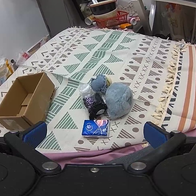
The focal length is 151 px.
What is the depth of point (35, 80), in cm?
54.5
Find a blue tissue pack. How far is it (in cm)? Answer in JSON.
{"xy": [96, 128], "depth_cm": 39.8}
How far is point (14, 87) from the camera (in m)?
0.536
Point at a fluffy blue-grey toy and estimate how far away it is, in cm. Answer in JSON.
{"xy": [118, 101], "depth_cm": 38.7}
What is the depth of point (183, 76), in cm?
47.4
